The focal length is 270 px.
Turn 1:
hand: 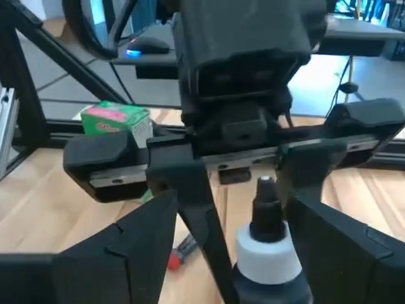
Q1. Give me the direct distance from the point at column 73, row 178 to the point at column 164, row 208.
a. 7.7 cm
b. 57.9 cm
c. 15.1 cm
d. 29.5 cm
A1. a.

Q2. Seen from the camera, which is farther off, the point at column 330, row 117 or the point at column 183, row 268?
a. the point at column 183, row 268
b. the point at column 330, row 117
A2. a.

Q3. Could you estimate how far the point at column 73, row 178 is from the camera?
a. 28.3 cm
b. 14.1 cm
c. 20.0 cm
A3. b.

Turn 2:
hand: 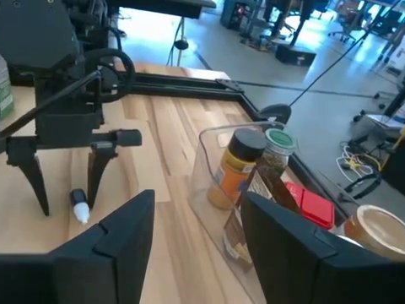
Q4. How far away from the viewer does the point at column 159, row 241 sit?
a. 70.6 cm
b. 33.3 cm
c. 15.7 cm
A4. b.

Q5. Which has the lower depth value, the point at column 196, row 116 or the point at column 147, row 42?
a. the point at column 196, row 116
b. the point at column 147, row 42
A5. a.

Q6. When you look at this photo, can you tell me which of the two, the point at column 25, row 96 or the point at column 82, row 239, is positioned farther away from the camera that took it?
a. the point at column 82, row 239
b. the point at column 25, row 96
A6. b.

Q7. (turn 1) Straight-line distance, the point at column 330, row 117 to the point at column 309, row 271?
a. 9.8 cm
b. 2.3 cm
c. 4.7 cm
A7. a.

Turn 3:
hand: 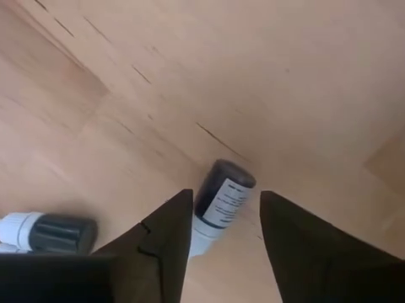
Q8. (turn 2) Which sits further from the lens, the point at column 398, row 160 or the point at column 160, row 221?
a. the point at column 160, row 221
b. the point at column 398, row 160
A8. b.

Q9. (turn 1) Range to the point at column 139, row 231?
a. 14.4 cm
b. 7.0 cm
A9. b.

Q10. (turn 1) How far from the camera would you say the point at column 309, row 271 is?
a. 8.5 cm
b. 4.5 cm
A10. a.

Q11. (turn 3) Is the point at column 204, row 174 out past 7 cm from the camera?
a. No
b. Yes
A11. b.

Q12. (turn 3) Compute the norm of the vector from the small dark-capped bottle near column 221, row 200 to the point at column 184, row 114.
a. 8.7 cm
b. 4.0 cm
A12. b.

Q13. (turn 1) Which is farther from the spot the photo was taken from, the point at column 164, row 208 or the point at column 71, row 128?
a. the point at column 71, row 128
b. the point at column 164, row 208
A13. a.

